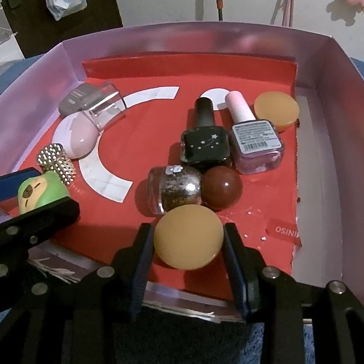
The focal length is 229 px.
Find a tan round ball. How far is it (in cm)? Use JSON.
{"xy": [189, 237], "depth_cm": 11.4}
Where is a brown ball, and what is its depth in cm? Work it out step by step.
Pixel: (221, 187)
Opposite edges: (221, 166), (223, 210)
Size in the image = √((223 - 221)² + (210 - 166)²) = 44 px
Actual size ≈ 2.6 cm
Distance from the camera = focal length · actual size / size in the image = 229 · 2.6 / 44 = 13.5 cm
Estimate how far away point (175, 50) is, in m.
0.217
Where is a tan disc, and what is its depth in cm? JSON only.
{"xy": [275, 108], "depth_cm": 16.8}
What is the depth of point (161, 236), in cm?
11.7
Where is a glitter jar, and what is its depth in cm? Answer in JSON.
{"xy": [174, 188], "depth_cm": 13.2}
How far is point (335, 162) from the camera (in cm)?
15.3
